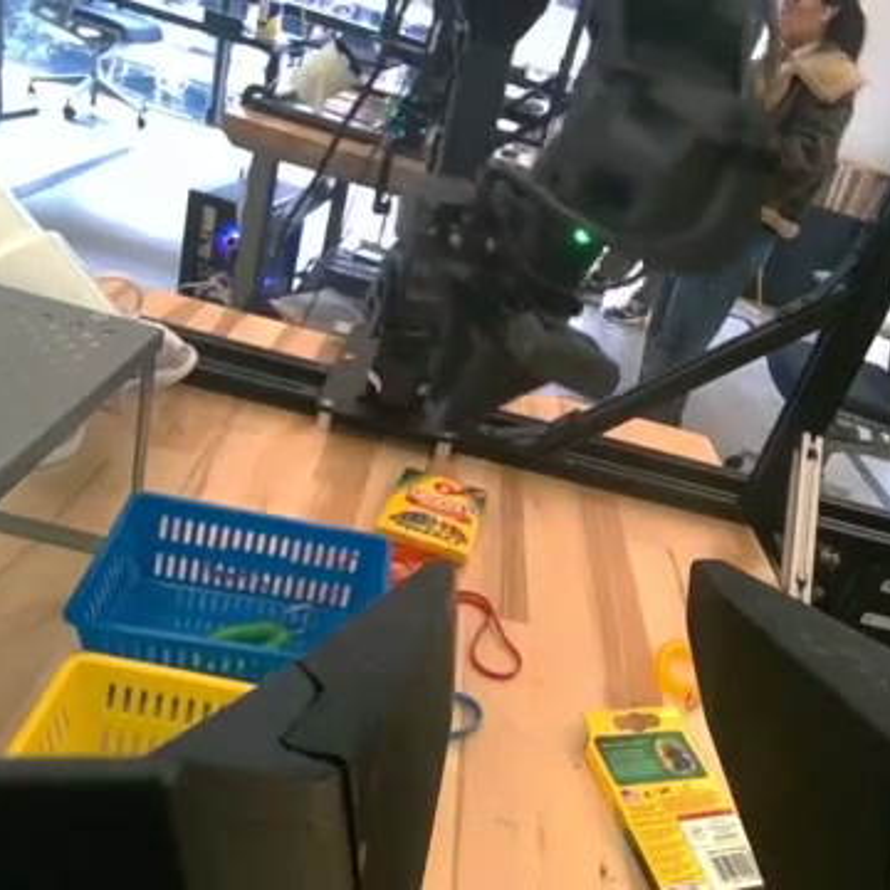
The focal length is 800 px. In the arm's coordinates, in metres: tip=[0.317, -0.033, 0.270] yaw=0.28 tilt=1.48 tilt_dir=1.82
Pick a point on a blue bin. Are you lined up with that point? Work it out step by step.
Blue bin: pixel (203, 567)
Going straight down, the gripper lands: below the image
Error right in the image: about -0.131 m
Error up in the image: about 0.312 m
Image right, in the arm's axes = (cos(yaw), sin(yaw)) = (cos(0.28), sin(0.28)) = (0.961, 0.276)
Image up, in the arm's axes = (-sin(yaw), cos(yaw)) = (-0.276, 0.961)
Move = error right * image right + error up * image up = -0.131 * (0.961, 0.276) + 0.312 * (-0.276, 0.961) = (-0.212, 0.264) m
New position = tip + move = (0.317, -0.033) + (-0.212, 0.264) = (0.105, 0.231) m
Length of the move = sqrt((-0.212)^2 + 0.264^2) = 0.339 m
Lined up (within 0.02 m)? 0.339 >= 0.02, so no
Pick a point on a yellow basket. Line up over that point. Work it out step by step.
Yellow basket: pixel (117, 705)
Going straight down, the gripper lands: below the image
Error right in the image: about -0.127 m
Error up in the image: about 0.184 m
Image right, in the arm's axes = (cos(yaw), sin(yaw)) = (cos(0.28), sin(0.28)) = (0.961, 0.276)
Image up, in the arm's axes = (-sin(yaw), cos(yaw)) = (-0.276, 0.961)
Move = error right * image right + error up * image up = -0.127 * (0.961, 0.276) + 0.184 * (-0.276, 0.961) = (-0.173, 0.142) m
New position = tip + move = (0.317, -0.033) + (-0.173, 0.142) = (0.144, 0.109) m
Length of the move = sqrt((-0.173)^2 + 0.142^2) = 0.224 m
Lined up before the move (within 0.02 m)? 0.224 >= 0.02, so no
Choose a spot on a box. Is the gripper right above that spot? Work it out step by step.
Box: pixel (666, 794)
Going straight down, the gripper lands: below the image
Error right in the image: about 0.154 m
Error up in the image: about 0.229 m
Image right, in the arm's axes = (cos(yaw), sin(yaw)) = (cos(0.28), sin(0.28)) = (0.961, 0.276)
Image up, in the arm's axes = (-sin(yaw), cos(yaw)) = (-0.276, 0.961)
Move = error right * image right + error up * image up = 0.154 * (0.961, 0.276) + 0.229 * (-0.276, 0.961) = (0.085, 0.263) m
New position = tip + move = (0.317, -0.033) + (0.085, 0.263) = (0.402, 0.230) m
Length of the move = sqrt(0.085^2 + 0.263^2) = 0.276 m
Lined up (within 0.02 m)? 0.276 >= 0.02, so no
